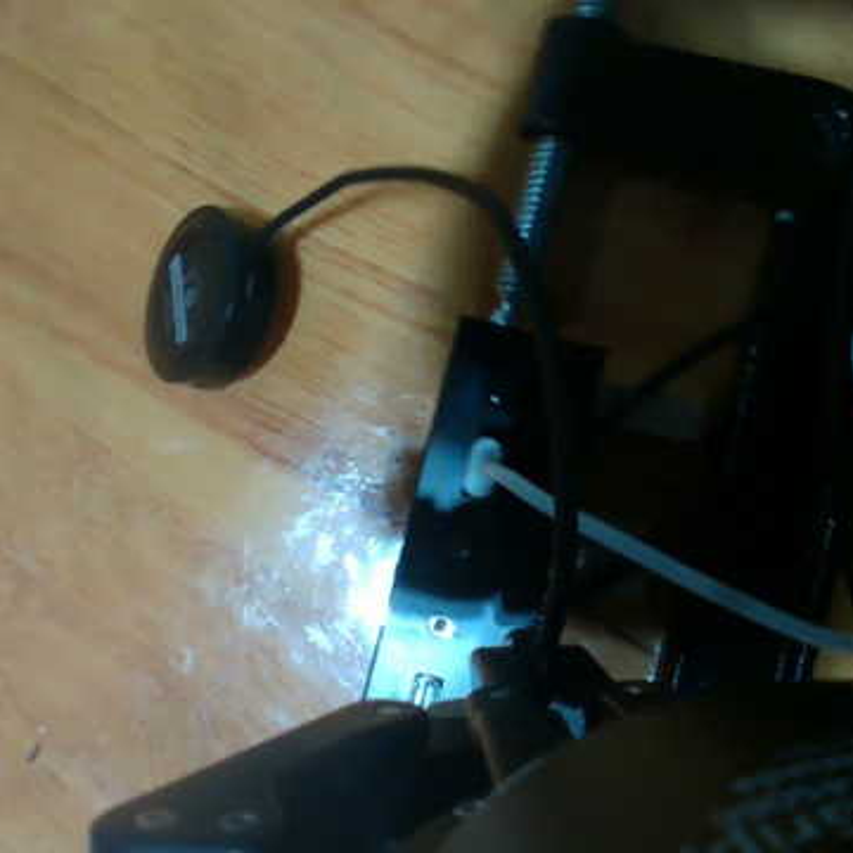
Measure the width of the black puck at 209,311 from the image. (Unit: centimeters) 4.3
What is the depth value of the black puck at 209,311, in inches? 13.9
